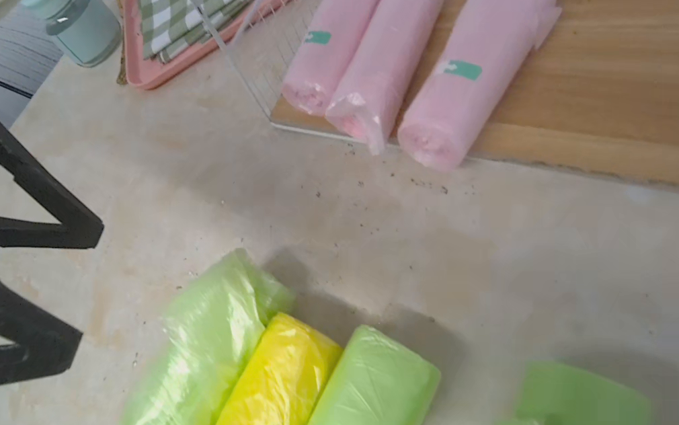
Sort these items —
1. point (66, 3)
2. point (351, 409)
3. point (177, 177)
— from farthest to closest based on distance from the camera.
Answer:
point (66, 3)
point (177, 177)
point (351, 409)

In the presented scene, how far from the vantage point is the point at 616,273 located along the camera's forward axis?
256 millimetres

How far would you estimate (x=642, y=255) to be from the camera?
0.256m

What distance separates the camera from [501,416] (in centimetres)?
24.3

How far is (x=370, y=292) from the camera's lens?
11.74 inches

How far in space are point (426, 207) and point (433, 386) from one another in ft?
0.383

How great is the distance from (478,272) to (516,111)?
0.103 metres

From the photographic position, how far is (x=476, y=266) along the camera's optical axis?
28.3 centimetres

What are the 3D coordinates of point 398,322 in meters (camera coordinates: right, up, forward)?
(0.035, -0.064, 0.283)

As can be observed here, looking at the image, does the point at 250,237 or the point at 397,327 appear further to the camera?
the point at 250,237

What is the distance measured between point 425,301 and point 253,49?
30.3 centimetres

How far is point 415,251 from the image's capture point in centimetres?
30.0

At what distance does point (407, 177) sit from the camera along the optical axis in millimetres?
328

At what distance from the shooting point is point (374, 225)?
0.319 meters

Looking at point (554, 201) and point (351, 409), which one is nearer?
point (351, 409)

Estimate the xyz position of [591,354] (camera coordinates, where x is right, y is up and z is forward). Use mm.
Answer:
(125, -67, 243)

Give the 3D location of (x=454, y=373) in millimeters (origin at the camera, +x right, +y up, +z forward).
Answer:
(62, -84, 259)

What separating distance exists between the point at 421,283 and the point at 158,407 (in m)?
0.172

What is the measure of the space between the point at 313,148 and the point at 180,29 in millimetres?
247

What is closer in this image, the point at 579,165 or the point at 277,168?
the point at 579,165

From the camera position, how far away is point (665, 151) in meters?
0.264

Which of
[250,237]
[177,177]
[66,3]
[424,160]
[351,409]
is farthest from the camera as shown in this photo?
[66,3]

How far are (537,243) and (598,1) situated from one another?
165mm
